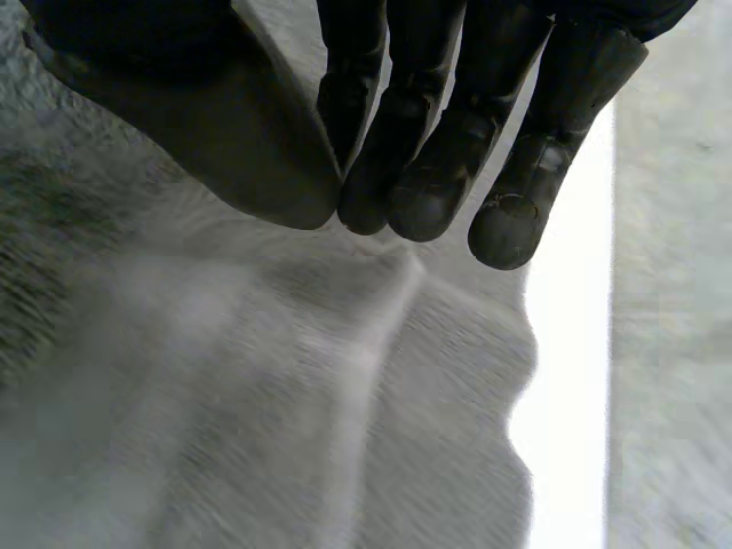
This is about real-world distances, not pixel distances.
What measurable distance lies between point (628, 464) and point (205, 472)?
16.98 inches

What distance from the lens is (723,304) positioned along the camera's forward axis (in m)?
0.459

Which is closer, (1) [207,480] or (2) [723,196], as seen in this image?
(1) [207,480]

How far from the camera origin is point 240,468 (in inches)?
9.20

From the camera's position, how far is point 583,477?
0.428 meters

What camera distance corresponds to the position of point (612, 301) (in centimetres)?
53.0

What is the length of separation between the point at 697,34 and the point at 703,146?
181 mm

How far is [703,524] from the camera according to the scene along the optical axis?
0.404 meters

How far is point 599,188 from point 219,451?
51.4cm

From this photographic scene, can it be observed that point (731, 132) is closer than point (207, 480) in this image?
No

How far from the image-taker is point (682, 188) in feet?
1.734

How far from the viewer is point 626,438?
18.34 inches

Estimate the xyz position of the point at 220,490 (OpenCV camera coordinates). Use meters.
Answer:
(-0.072, 0.112, 0.228)

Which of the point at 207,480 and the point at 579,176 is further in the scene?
the point at 579,176

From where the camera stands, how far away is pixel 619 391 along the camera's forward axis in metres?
0.488

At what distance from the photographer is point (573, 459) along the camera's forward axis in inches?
16.48

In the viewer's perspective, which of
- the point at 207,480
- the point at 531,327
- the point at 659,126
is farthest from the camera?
the point at 659,126

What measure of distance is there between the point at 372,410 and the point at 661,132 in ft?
1.780

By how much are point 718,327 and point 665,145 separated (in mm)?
242

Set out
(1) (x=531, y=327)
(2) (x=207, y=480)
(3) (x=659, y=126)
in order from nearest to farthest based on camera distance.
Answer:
(2) (x=207, y=480) < (1) (x=531, y=327) < (3) (x=659, y=126)

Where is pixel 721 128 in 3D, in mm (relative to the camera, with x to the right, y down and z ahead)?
(424, -168, 527)

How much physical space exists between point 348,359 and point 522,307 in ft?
0.598

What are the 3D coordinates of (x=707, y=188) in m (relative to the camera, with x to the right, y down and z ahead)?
(0.396, -0.095, 0.511)
